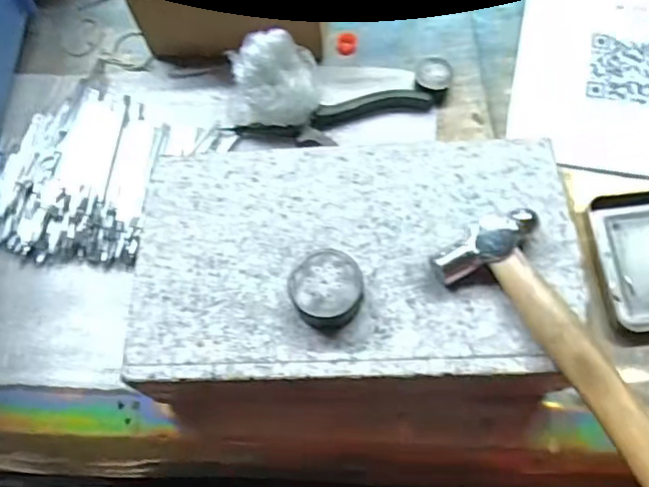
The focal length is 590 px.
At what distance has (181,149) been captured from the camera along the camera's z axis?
0.449 m

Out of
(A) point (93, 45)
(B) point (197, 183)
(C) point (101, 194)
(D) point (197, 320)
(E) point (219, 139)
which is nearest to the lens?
(D) point (197, 320)

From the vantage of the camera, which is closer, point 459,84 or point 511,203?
point 511,203

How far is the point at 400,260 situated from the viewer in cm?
32.6

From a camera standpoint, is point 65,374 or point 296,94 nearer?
point 65,374

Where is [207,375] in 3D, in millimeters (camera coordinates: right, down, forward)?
(-61, 69, 310)

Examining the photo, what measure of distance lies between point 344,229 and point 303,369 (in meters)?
0.082

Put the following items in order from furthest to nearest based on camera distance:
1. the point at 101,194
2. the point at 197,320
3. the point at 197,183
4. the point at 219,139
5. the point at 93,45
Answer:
the point at 93,45 → the point at 219,139 → the point at 101,194 → the point at 197,183 → the point at 197,320

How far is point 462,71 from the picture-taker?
0.475 metres

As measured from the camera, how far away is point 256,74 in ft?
1.380

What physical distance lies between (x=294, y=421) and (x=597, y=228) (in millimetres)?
323

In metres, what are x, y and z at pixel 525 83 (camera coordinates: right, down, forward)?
(0.158, -0.126, 0.462)

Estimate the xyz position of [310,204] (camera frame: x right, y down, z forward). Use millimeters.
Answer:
(-8, -23, 344)

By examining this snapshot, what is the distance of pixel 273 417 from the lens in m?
0.567

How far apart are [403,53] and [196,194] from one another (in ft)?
0.768

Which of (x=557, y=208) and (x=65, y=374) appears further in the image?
(x=65, y=374)

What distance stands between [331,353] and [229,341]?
55 mm

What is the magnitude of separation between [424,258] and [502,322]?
5.3cm

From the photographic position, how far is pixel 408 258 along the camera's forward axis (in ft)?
1.069

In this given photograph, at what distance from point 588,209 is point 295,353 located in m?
0.233

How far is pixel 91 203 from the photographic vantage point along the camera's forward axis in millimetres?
420

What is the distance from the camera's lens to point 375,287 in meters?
0.320

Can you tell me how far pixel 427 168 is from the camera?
0.349m
